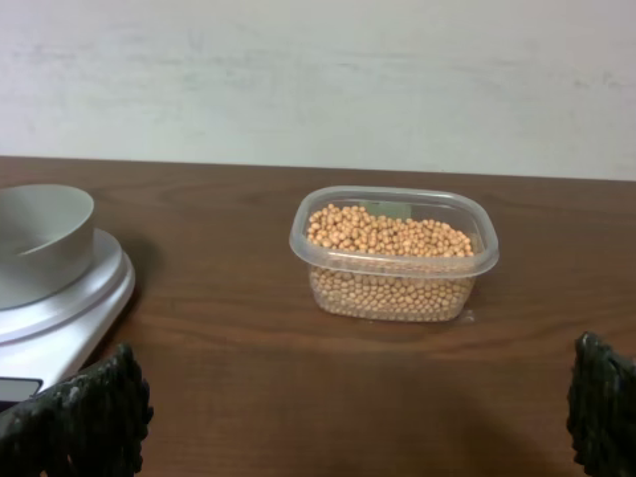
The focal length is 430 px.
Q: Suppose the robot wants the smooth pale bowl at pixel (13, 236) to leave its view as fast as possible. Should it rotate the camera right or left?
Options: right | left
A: right
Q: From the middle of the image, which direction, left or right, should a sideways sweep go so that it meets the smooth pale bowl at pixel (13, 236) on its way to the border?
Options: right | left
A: left
